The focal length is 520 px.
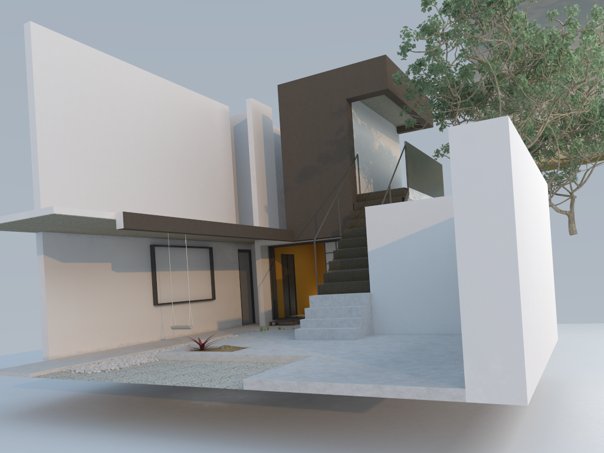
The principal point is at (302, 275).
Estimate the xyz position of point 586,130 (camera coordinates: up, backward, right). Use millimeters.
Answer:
(4170, -14970, 8181)

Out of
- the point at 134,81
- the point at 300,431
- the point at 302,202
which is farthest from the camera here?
the point at 302,202

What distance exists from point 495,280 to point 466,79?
5937 millimetres

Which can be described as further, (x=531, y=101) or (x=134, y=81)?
(x=134, y=81)

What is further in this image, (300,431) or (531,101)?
(531,101)

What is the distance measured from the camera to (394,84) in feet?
34.2

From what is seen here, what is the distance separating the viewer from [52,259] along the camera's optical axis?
900 cm

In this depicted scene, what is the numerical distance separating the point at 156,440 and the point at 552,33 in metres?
9.31

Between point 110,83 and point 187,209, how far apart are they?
3092 millimetres

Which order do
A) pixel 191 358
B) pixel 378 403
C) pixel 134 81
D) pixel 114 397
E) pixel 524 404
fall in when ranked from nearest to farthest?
pixel 524 404 < pixel 378 403 < pixel 191 358 < pixel 114 397 < pixel 134 81

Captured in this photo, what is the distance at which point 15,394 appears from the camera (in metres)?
9.62

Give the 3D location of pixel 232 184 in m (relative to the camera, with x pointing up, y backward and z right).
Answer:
(2.40, -13.70, -1.82)

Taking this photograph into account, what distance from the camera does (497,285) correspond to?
14.1 ft

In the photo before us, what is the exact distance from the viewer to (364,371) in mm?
5547

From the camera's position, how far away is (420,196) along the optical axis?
12.3 metres

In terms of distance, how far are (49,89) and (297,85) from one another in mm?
5429

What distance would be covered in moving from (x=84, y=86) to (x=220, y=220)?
4.50m

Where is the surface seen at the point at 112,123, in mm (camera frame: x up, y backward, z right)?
(3021, -10339, -3753)

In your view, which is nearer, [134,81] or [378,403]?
[378,403]

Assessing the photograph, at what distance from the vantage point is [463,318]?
14.6ft

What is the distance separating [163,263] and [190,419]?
5033 mm

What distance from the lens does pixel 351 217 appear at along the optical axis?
11.4 m

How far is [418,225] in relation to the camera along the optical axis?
343 inches
